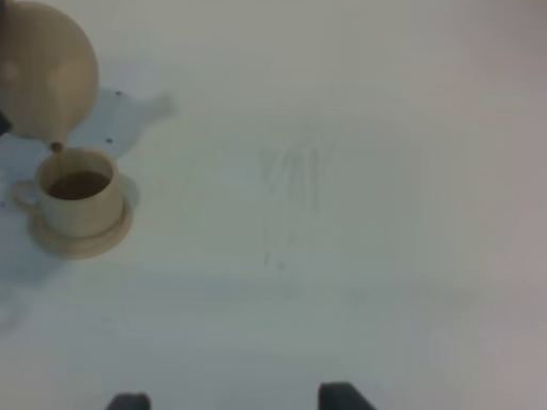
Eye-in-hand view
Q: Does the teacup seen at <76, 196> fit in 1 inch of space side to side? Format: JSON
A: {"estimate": false}
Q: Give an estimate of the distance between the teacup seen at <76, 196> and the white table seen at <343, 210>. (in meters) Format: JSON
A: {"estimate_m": 0.190}
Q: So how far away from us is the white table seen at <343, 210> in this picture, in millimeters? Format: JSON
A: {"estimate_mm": 467}
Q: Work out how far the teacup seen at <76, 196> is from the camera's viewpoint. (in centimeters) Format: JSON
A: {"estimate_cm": 44.1}
